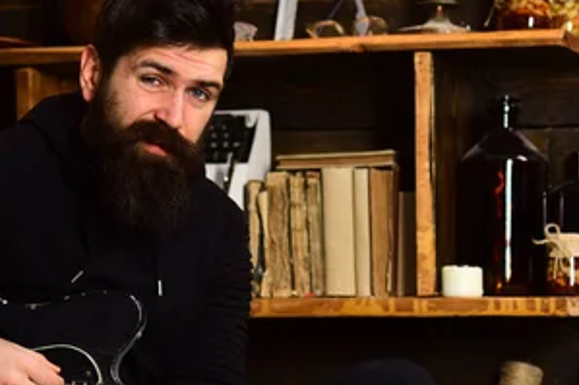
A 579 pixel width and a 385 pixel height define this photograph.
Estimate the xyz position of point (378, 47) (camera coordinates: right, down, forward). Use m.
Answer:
(0.15, -0.25, 3.02)

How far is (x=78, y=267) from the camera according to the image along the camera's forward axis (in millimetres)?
2457

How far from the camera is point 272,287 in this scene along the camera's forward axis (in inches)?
122

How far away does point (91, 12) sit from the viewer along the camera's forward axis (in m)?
3.18

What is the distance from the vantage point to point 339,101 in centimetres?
333

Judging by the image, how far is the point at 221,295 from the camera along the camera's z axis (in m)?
2.62

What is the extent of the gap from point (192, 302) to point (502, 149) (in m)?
0.78

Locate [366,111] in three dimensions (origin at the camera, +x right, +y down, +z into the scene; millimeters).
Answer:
(145, -152, 3308)

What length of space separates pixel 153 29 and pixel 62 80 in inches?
35.7

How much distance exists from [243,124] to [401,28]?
35 centimetres

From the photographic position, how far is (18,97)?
325 centimetres

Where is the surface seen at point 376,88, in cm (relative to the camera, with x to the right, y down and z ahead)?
(16, -20, 330)

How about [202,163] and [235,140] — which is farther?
[235,140]

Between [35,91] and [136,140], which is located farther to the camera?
[35,91]

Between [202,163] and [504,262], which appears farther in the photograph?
[504,262]

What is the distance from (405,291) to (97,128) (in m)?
0.82

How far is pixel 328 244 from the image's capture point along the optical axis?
10.1 feet

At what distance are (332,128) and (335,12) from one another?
219 millimetres

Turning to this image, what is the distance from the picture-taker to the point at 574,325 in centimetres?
319

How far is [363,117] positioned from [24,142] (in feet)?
3.19

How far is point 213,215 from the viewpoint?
8.60ft
